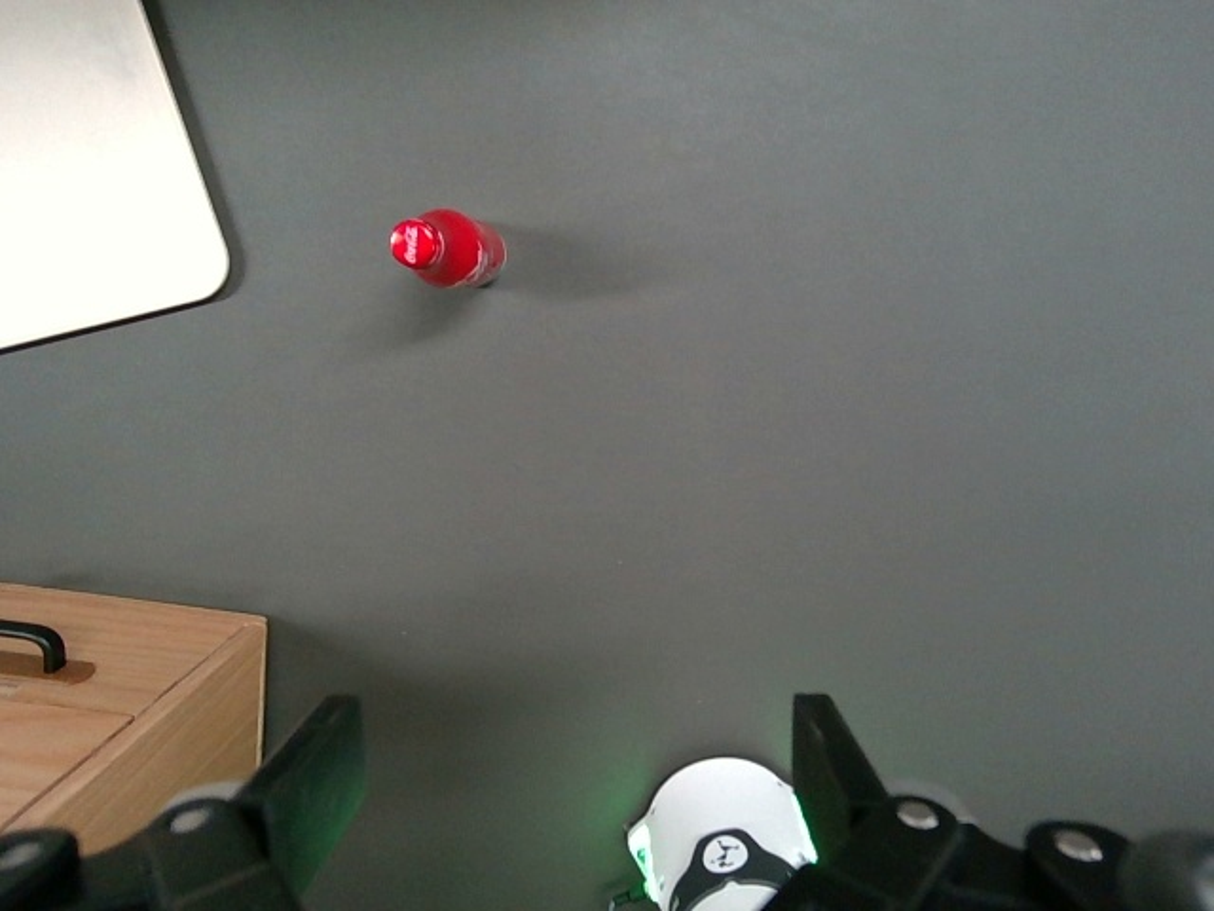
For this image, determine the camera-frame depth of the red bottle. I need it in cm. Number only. 44.6
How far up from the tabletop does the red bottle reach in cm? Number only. 17.0
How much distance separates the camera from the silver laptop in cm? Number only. 59.7
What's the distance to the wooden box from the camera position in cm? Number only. 53.1
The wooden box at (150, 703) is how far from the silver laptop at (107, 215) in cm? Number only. 39.3
